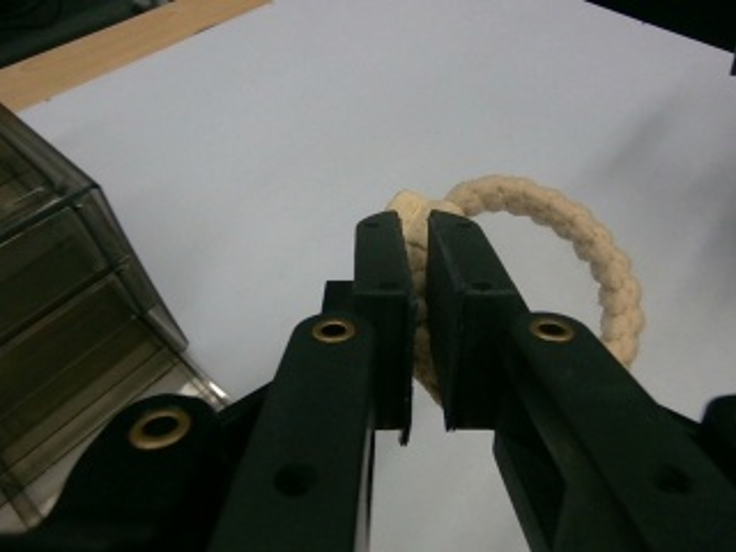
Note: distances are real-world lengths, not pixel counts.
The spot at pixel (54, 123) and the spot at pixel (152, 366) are 21.8 cm apart.
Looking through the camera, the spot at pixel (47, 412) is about 19.4 cm away.
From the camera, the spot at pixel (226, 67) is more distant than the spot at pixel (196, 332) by 13.8 cm.
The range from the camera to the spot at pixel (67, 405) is 20.1 cm.
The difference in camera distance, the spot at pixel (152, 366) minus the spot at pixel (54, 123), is -11.4 cm.
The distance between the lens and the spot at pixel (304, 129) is 33.9 cm.
